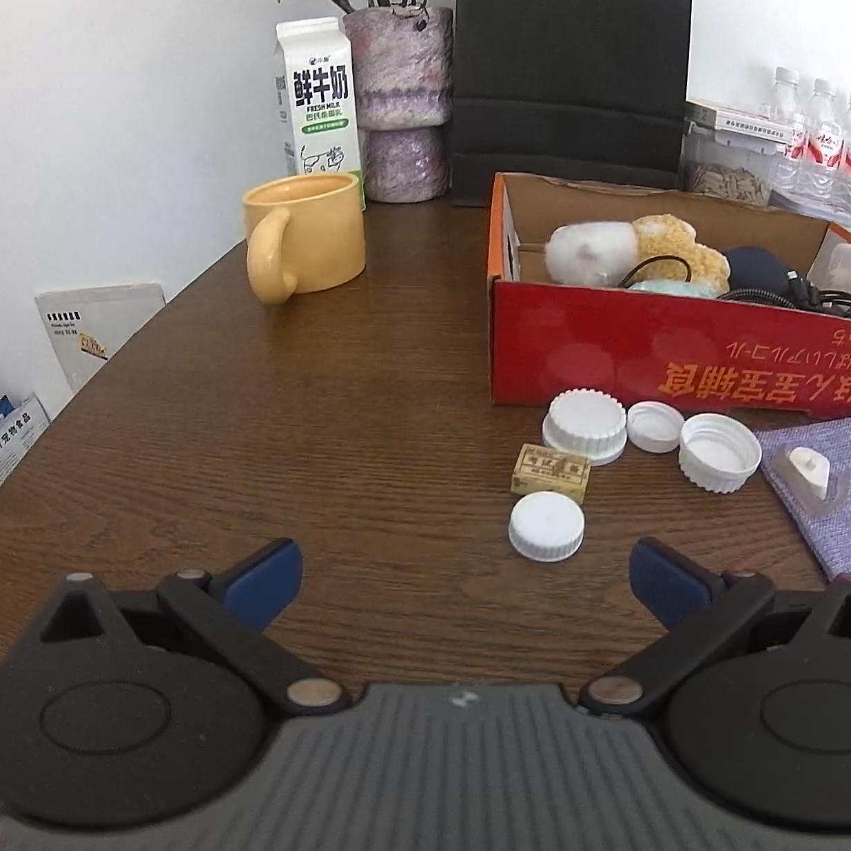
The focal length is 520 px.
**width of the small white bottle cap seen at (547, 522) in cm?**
~2.9 cm

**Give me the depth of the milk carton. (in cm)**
~43.1 cm

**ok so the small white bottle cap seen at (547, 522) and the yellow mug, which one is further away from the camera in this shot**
The yellow mug

